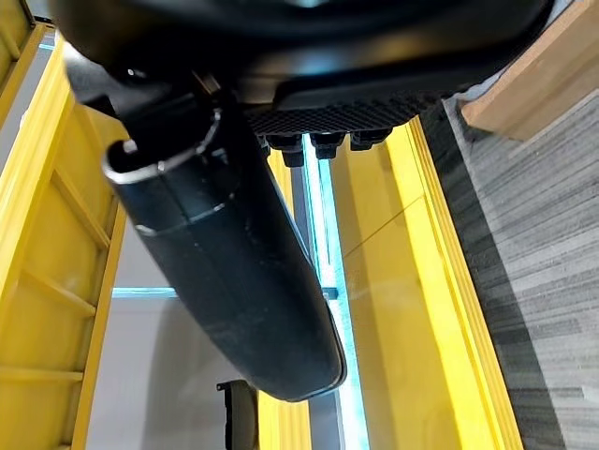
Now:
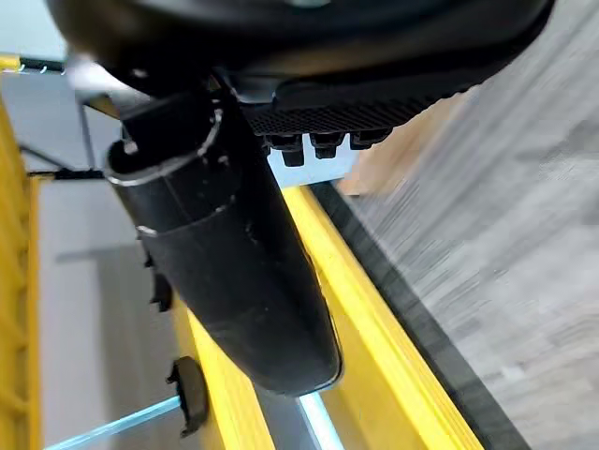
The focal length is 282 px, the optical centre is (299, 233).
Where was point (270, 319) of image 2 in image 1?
on the gripper
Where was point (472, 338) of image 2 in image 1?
[559, 341]
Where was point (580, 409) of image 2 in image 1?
out of view
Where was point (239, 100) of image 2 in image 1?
on the gripper
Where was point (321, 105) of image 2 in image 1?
on the gripper
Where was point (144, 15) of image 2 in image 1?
on the gripper
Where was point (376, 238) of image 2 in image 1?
[480, 197]
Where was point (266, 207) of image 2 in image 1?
on the gripper
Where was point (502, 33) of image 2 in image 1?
on the gripper
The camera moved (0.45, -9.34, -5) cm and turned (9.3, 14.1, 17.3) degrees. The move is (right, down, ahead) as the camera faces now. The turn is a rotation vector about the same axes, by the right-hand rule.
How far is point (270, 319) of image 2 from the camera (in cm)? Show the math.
In image 1: it moves with the camera, so can't triangulate
Depth ~ 8.0 cm
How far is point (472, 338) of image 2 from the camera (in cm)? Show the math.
In image 1: (559, 341)
Lens distortion: small
With the camera's turn undone = (559, 341) rotated by (-9.3, -14.1, -17.3) degrees = (484, 307)
Parallax in y = 307 - 338 = -31 px
Pixels from centre = 307 - 233 = 74 px
Depth = (focal length * move down - pixels from centre * move ahead) / parallax = (282 * (-9.34) - 74 * (-5)) / (-31) = (-2633.88 - (-370)) / (-31) = -2263.88 / (-31) = 73.0 cm
